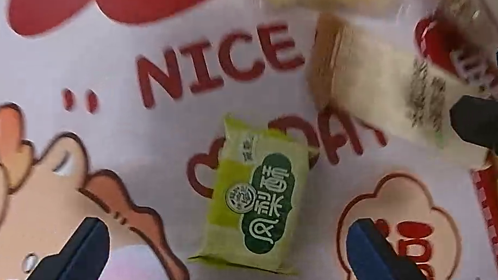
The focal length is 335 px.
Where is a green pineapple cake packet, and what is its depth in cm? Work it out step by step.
Location: (257, 200)
Opposite edges: (240, 266), (272, 128)
Size in pixels = √((272 - 240)² + (266 - 128)²) = 142 px
Physical size ≈ 6.2 cm
Depth = focal length × physical size / size in pixels = 335 × 6.2 / 142 = 14.6 cm
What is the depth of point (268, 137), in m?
0.149
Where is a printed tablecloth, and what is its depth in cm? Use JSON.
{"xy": [129, 69], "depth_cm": 17.4}
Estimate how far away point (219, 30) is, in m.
0.183
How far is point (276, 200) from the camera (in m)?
0.140
